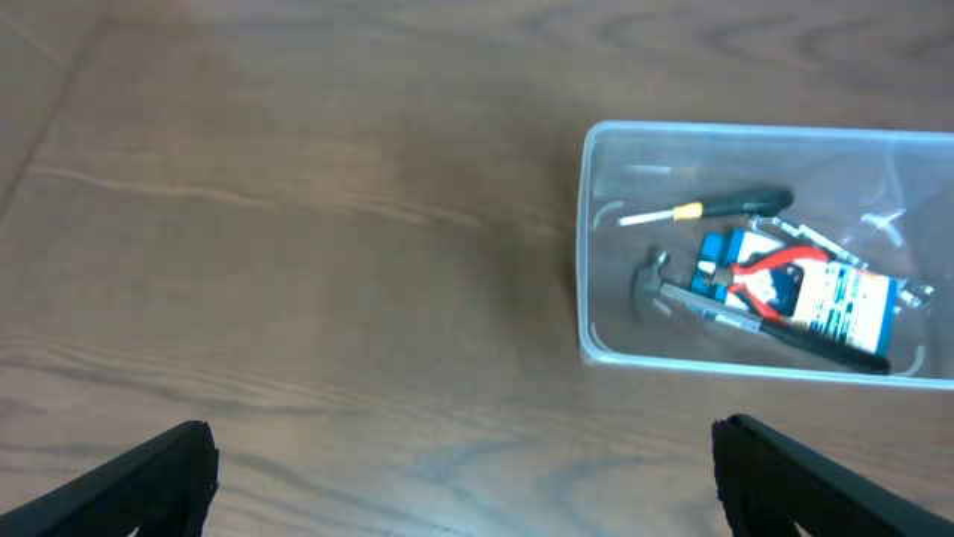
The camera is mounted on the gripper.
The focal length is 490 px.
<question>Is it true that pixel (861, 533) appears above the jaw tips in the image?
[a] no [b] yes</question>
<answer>[a] no</answer>
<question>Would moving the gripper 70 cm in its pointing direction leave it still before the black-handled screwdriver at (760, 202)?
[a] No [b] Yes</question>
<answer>[a] No</answer>
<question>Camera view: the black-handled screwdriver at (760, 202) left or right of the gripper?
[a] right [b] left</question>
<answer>[a] right</answer>
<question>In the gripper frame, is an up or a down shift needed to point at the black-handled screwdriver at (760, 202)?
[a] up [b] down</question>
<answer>[b] down</answer>
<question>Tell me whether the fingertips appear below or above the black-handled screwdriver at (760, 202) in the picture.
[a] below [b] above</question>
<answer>[a] below</answer>
